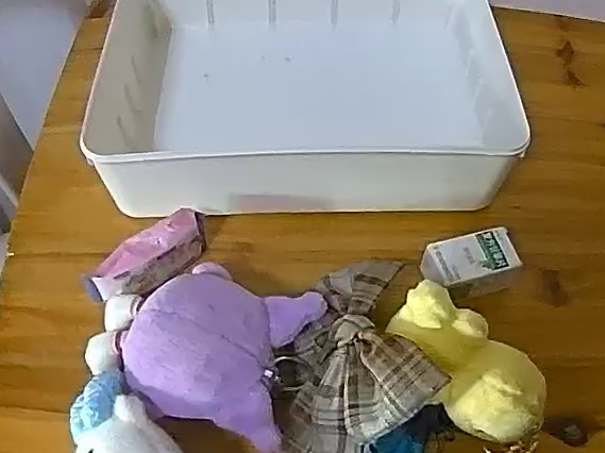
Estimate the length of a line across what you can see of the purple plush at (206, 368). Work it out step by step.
Real size ~ 8.4 cm
Endpoints: (190, 418), (236, 283)
Apparent size = sqrt((236 - 190)**2 + (418 - 283)**2) = 143 px
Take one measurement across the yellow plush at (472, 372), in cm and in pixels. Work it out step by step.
Real size ~ 10.4 cm
Endpoints: (401, 309), (536, 430)
Apparent size = sqrt((536 - 401)**2 + (430 - 309)**2) = 181 px
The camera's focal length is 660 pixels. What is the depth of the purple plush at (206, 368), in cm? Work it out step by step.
Depth = focal length * real size / apparent size = 660 * 8.4 / 143 = 38.8 cm
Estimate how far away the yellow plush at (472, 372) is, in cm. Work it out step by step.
Depth = focal length * real size / apparent size = 660 * 10.4 / 181 = 37.9 cm
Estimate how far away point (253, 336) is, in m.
0.377
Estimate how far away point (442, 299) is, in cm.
36.4
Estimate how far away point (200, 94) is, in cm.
52.6
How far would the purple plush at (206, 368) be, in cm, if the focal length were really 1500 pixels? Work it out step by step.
Depth = focal length * real size / apparent size = 1500 * 8.4 / 143 = 88.1 cm
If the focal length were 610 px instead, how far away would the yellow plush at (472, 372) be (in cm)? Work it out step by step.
Depth = focal length * real size / apparent size = 610 * 10.4 / 181 = 35.0 cm
